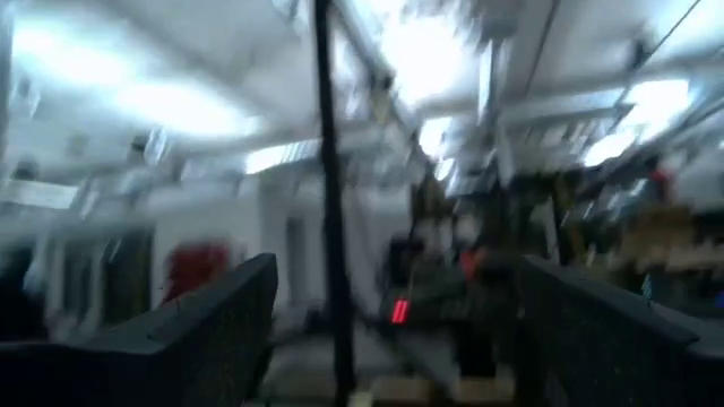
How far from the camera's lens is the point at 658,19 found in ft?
9.108

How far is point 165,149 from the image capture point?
12.528 feet

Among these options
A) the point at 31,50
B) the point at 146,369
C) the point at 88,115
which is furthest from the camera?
the point at 88,115

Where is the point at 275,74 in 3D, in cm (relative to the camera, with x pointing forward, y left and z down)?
(301.5, 71.1, -108.5)

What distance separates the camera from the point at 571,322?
8.6 cm

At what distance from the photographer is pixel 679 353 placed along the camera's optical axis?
0.203ft

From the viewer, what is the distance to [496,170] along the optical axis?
3.692 metres

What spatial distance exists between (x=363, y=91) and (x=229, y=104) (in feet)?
4.048

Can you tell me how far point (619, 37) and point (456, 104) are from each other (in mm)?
1379

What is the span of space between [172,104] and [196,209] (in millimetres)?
1424

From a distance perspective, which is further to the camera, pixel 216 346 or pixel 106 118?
pixel 106 118

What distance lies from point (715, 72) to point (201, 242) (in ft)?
17.384

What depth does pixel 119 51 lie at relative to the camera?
8.497 ft

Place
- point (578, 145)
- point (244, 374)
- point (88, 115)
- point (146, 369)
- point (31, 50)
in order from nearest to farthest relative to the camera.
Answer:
point (146, 369) < point (244, 374) < point (31, 50) < point (88, 115) < point (578, 145)

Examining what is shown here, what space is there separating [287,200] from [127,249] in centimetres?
196.5

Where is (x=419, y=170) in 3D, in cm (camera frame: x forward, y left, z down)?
(383.2, -61.6, -35.9)

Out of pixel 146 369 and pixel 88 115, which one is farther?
pixel 88 115

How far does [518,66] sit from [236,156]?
2.930 m

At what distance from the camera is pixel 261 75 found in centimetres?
301.1

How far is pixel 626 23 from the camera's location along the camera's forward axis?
9.148 feet

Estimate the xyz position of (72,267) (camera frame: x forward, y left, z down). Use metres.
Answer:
(4.017, 3.219, 0.707)

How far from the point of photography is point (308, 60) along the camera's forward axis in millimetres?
2925

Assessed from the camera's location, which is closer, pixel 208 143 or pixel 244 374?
pixel 244 374
